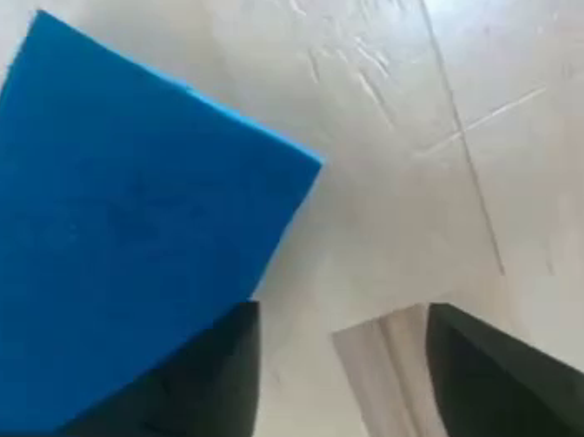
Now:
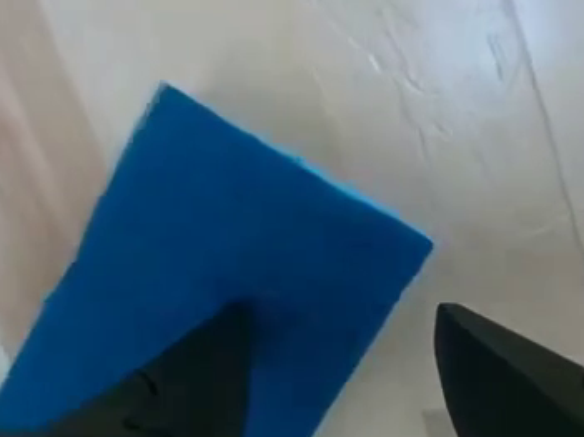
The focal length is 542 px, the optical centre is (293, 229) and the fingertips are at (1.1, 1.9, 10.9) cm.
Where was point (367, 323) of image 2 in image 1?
[264, 243]
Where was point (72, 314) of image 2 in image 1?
out of view
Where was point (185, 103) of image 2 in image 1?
[65, 32]
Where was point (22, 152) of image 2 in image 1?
out of view
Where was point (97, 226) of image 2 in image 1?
out of view
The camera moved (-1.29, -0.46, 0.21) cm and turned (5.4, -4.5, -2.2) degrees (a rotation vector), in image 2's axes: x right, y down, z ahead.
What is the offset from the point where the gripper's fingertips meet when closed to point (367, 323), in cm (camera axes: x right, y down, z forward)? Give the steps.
Match in image 1: (264, 243)
Lens distortion: small
Corrected for the turn = (264, 243) rotated by (-5.4, 4.5, 2.2) degrees = (305, 294)
Parallax in x = 305 - 367 = -62 px
Pixels from centre = 305 - 293 = 12 px
Depth = (focal length * move right - pixels from centre * move ahead) / parallax = (542 * (-1.29) - 12 * 0.21) / (-62) = (-699.18 - 2.52) / (-62) = -701.7 / (-62) = 11.3 cm
Right of the camera = (x - centre x) * depth / focal length = (367 - 293) * 11.3 / 542 = 1.5 cm
Down from the camera = (y - centre y) * depth / focal length = (323 - 229) * 11.3 / 542 = 2.0 cm
Offset = (right, down, depth) - fingertips = (1.5, 2.0, 11.3) - (1.1, 1.9, 10.9) = (0.4, 0.1, 0.4) cm
Would the fingertips close on that exact spot? yes
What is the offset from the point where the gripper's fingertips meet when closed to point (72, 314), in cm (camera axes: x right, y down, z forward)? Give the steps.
Match in image 1: out of view, so can't triangulate
Depth ≈ 11.1 cm
Right of the camera = (x - centre x) * depth / focal length = (72 - 293) * 11.1 / 542 = -4.5 cm
Down from the camera = (y - centre y) * depth / focal length = (314 - 229) * 11.1 / 542 = 1.7 cm
Offset = (right, down, depth) - fingertips = (-4.5, 1.7, 11.1) - (1.1, 1.9, 10.9) = (-5.6, -0.2, 0.2) cm
Would the fingertips close on that exact spot? no
